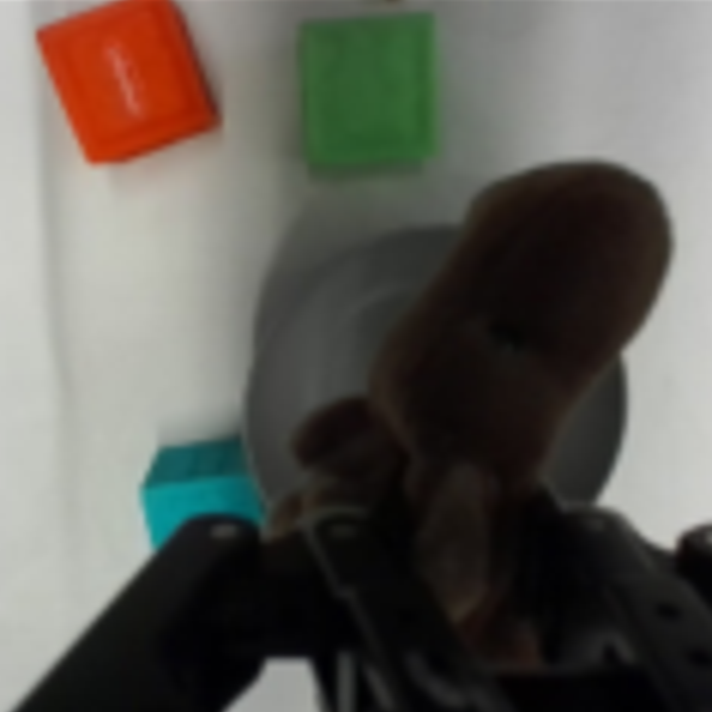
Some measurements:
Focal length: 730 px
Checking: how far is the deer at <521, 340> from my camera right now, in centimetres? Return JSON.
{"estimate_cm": 13.8}

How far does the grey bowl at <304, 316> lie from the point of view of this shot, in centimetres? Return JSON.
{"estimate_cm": 34.0}

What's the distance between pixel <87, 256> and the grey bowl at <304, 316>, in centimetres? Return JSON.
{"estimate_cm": 11.8}

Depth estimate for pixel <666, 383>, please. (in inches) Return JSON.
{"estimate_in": 15.8}

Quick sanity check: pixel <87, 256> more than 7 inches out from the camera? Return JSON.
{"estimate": true}

